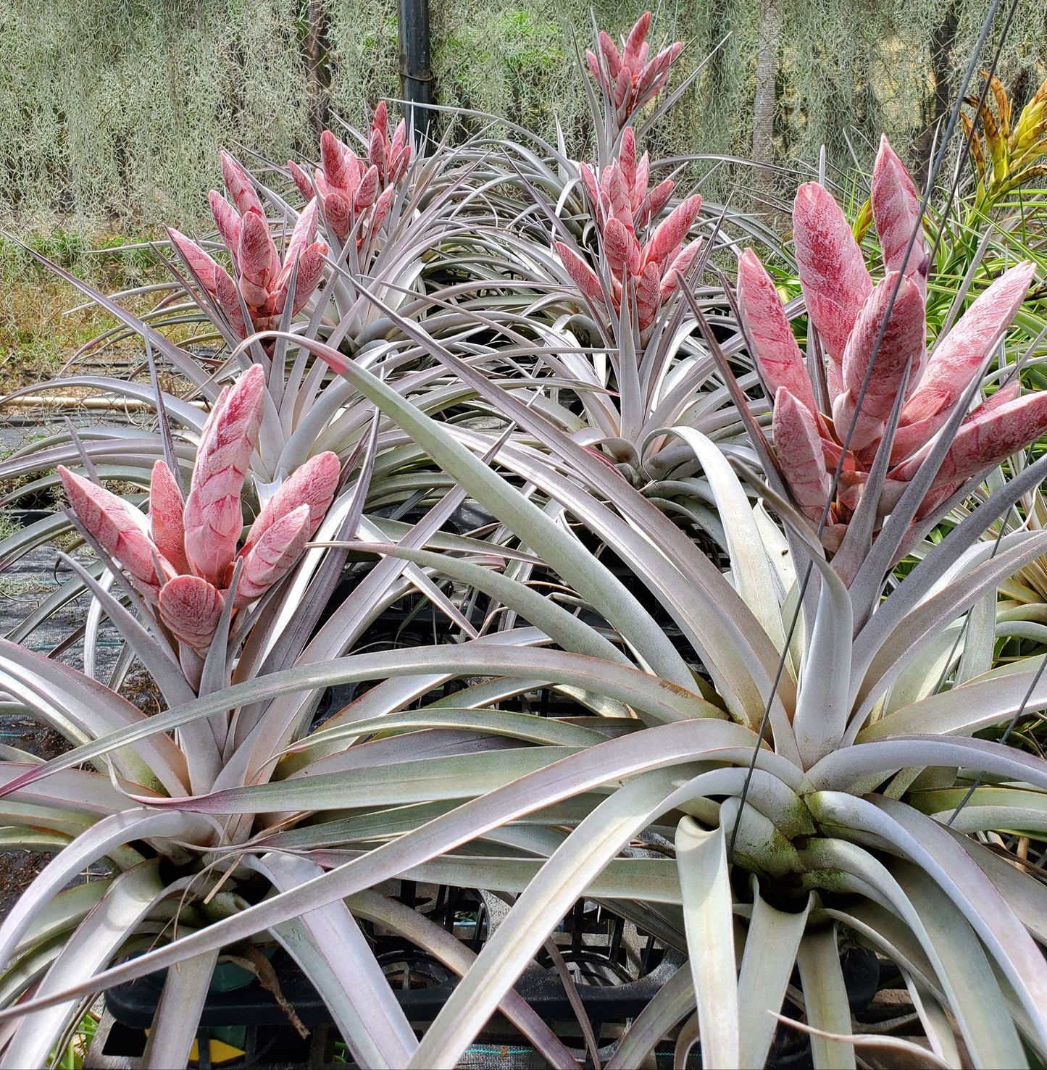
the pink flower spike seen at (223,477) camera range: 0.569 m
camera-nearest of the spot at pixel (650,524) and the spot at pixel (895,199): The spot at pixel (895,199)
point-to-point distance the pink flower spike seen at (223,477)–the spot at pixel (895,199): 0.350 m
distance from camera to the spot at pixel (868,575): 0.546 m
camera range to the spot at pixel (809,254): 0.514 m
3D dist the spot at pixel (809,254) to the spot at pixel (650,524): 0.184 m
